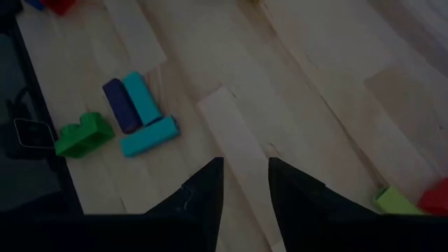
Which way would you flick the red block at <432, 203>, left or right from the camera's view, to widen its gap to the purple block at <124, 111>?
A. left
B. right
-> B.
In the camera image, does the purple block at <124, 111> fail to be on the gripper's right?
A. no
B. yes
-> B.
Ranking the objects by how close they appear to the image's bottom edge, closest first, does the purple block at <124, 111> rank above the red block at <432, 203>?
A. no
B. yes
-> A.
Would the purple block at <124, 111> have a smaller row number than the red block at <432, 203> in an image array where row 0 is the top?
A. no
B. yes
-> B.
